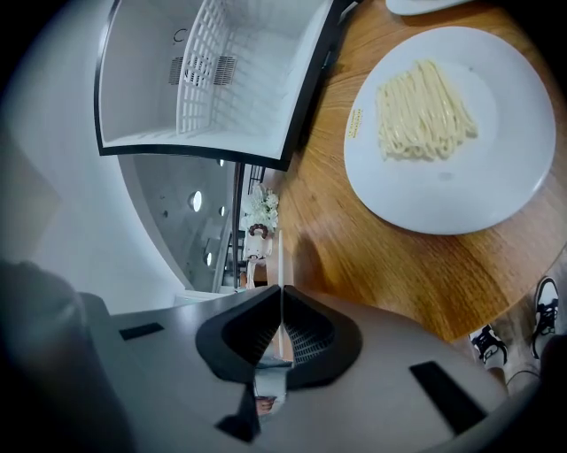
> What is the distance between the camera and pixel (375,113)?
Roughly 8.0 centimeters from the viewpoint.
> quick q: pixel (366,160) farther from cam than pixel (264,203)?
Nope
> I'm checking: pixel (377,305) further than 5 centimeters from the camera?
Yep
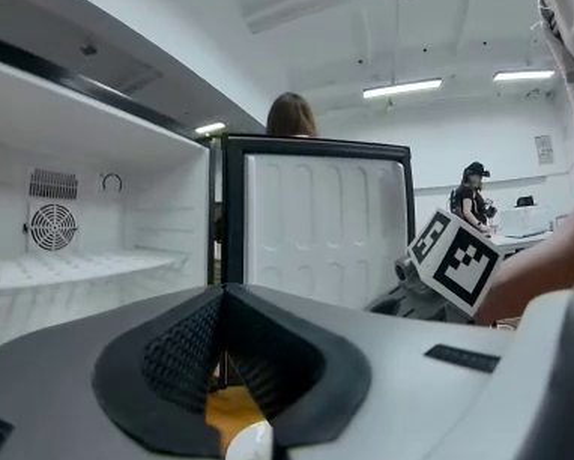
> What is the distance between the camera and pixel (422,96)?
Roughly 357.6 centimeters from the viewpoint.
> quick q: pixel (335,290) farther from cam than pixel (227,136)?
Yep
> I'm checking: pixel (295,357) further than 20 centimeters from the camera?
Nope
